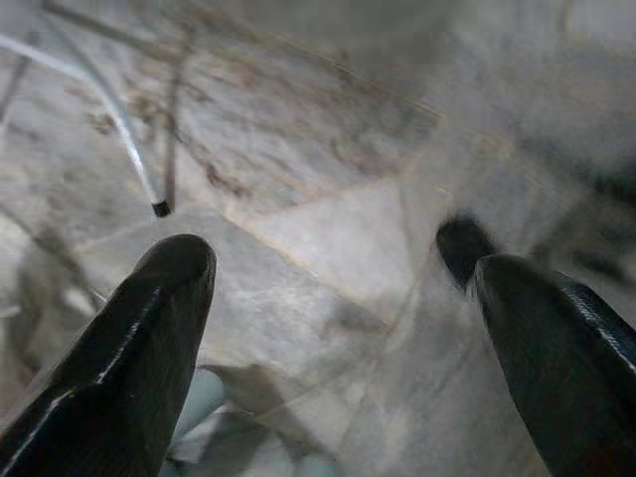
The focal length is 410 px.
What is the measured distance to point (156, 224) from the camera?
771 millimetres

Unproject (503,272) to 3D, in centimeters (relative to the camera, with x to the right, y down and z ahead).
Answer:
(4.0, 0.8, 9.0)

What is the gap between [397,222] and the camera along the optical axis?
63.3cm

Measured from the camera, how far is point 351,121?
2.102 ft

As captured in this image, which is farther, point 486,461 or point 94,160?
point 94,160

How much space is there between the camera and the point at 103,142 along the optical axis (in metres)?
0.80

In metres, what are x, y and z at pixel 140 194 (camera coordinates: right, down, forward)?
(-0.351, -0.082, 0.777)

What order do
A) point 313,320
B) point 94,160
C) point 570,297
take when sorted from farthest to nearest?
point 94,160 → point 313,320 → point 570,297

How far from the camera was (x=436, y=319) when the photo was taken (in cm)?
63.0

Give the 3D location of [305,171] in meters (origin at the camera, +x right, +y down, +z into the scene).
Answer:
(-0.028, -0.108, 0.670)

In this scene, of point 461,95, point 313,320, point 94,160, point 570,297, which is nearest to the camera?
point 570,297

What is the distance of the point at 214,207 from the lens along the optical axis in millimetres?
727

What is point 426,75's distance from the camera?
0.60m

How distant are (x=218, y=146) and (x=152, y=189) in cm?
14.1

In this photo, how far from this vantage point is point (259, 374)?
735mm

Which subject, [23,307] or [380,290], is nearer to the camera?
[380,290]

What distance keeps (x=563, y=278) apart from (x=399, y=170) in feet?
1.84

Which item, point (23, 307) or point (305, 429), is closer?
point (305, 429)

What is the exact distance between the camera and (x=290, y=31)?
25.83 inches

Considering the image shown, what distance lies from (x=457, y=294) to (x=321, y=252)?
224 mm

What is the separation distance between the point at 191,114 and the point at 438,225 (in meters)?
0.47

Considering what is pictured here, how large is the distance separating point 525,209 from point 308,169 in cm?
33.4
